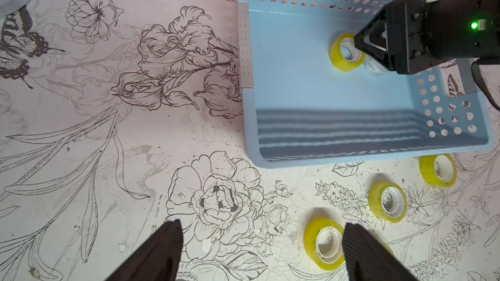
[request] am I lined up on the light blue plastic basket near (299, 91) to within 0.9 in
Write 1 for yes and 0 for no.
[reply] 0
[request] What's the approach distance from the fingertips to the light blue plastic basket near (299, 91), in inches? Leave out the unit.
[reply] 8.2
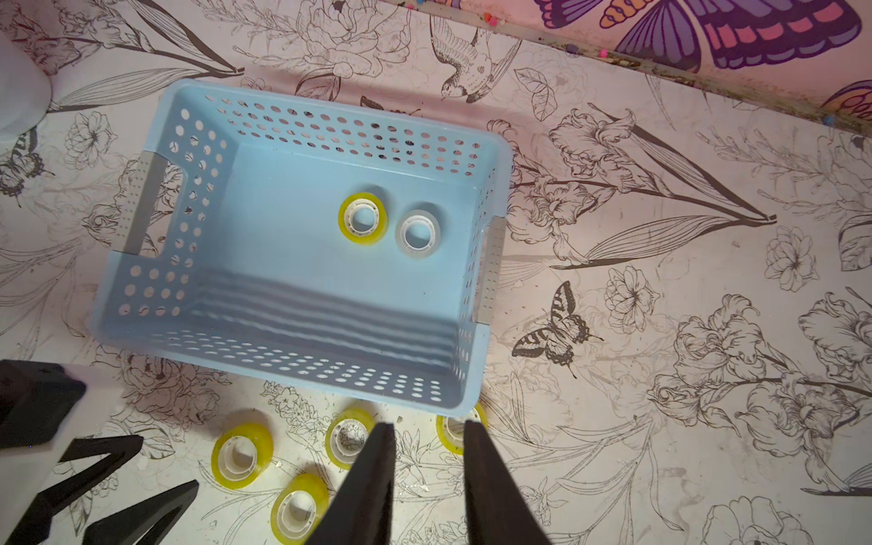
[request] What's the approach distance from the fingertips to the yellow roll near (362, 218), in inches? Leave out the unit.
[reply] 9.8
